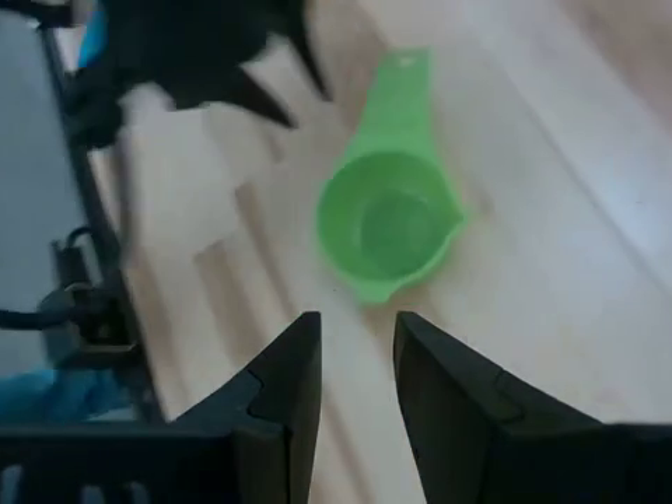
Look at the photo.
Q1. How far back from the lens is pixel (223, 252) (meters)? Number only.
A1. 0.295

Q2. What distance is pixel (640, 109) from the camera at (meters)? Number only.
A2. 0.231

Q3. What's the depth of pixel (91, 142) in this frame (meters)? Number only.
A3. 0.213

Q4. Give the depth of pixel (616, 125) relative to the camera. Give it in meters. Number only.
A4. 0.233

